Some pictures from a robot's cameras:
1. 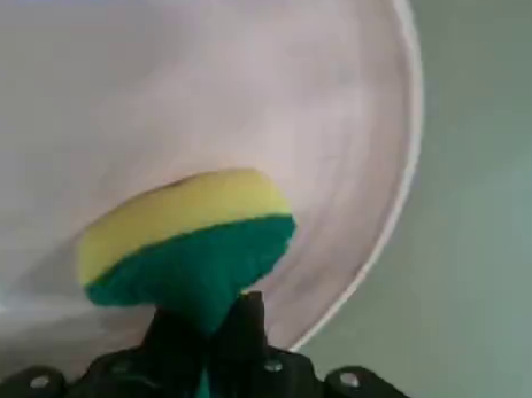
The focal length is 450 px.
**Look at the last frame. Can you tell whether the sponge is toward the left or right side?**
left

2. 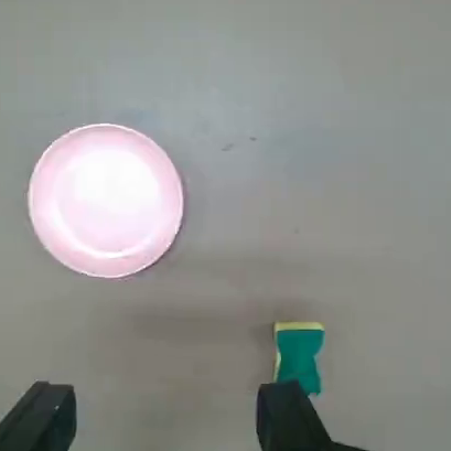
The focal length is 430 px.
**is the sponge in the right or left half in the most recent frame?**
right

